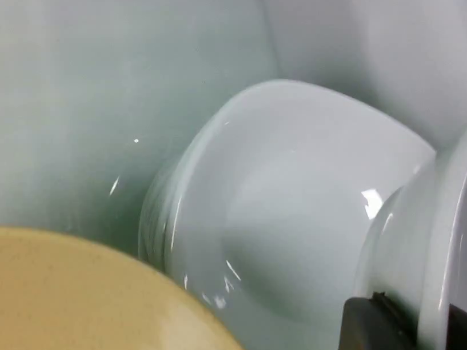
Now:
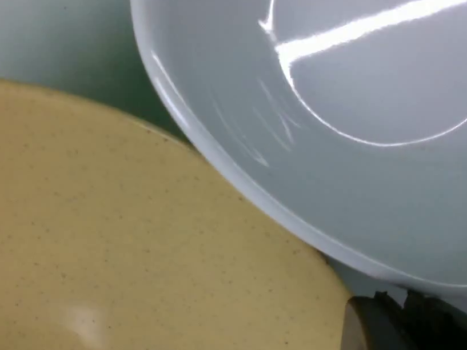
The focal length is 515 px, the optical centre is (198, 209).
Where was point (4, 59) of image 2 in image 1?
[0, 211]
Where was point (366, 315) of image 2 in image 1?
on the gripper
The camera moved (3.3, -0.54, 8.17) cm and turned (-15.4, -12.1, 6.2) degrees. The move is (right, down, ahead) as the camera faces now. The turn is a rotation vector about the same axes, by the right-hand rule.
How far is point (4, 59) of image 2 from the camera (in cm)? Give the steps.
Match in image 1: (0, 211)
Lens distortion: small
Corrected for the turn = (0, 211) rotated by (15.4, 12.1, -6.2) degrees = (107, 88)
Parallax in x = 107 − 4 = 103 px
Pixels from centre = 107 − 198 = -91 px
Depth = (focal length × move right − pixels from centre × move ahead) / parallax = (515 × 3.3 − (-91) × 8.17) / 103 = (1699.5 − (-743.47)) / 103 = 2442.97 / 103 = 23.7 cm
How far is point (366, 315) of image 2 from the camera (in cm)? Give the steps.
Match in image 1: it moves with the camera, so can't triangulate
Depth by eye ≈ 10.8 cm
